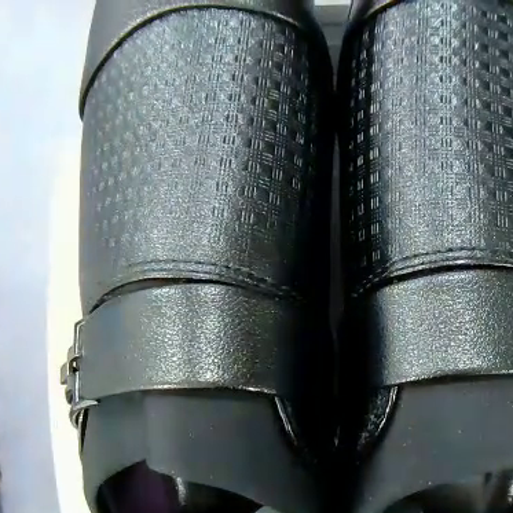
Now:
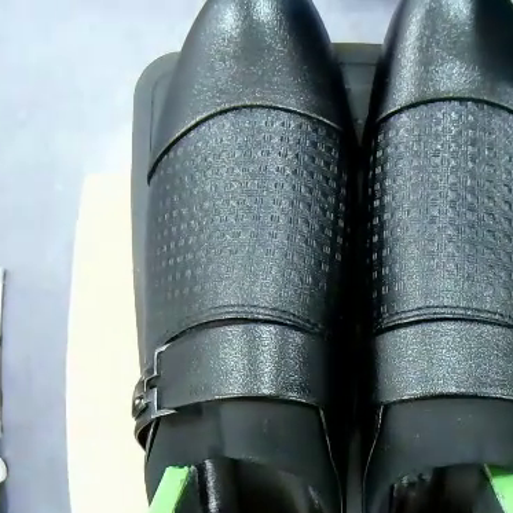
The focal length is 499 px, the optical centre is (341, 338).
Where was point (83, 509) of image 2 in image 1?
[70, 486]
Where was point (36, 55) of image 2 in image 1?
[9, 59]
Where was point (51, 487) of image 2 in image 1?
[44, 488]
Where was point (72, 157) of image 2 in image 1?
[48, 158]
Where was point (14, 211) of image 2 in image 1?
out of view
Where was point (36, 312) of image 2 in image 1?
[20, 314]
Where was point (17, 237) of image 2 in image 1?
out of view
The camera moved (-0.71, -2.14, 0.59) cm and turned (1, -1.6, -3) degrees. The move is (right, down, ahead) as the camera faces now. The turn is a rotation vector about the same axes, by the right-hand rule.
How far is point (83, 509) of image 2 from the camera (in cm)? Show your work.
Match in image 1: (70, 486)
Lens distortion: too large to triangulate
Depth ≈ 32.3 cm
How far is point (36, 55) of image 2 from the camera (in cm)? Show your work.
Match in image 1: (9, 59)
Lens distortion: too large to triangulate
Depth ≈ 125.9 cm
